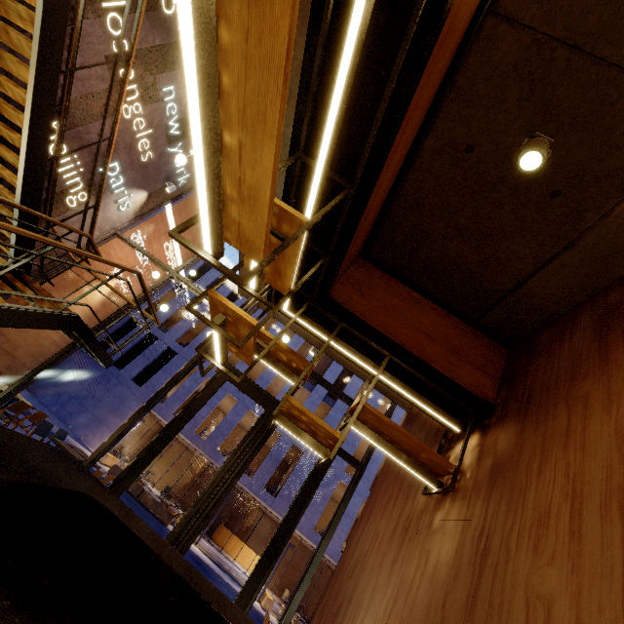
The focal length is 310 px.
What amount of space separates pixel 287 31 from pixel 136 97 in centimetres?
761

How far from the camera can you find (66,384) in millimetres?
21156

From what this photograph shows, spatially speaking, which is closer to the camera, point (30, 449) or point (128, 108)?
point (30, 449)

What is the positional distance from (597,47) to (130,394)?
83.7 feet

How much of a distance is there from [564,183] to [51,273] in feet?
29.9

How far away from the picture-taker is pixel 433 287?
3.66m

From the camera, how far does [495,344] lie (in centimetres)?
359

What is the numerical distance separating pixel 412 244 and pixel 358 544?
12.6 feet

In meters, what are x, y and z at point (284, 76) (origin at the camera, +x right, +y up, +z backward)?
(-0.09, 0.73, -0.97)

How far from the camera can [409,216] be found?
3262 mm

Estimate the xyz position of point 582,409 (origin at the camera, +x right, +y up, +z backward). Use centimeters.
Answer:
(181, -65, -209)

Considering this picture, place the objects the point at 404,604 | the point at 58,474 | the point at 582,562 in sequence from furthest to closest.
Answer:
the point at 404,604 > the point at 58,474 > the point at 582,562

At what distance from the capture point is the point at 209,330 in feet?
83.9

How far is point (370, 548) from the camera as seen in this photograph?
3.63m

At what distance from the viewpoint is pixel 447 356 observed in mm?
3357

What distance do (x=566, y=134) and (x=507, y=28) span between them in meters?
0.81

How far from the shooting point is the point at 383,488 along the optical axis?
4.41 metres

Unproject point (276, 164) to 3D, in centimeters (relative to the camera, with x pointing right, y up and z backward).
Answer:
(-14, 58, -122)

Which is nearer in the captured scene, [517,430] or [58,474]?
[58,474]

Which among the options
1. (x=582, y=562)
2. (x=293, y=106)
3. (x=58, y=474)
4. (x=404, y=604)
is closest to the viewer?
(x=582, y=562)

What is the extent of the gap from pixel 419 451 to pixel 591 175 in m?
2.61

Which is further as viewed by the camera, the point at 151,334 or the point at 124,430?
the point at 151,334

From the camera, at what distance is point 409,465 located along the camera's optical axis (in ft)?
9.57
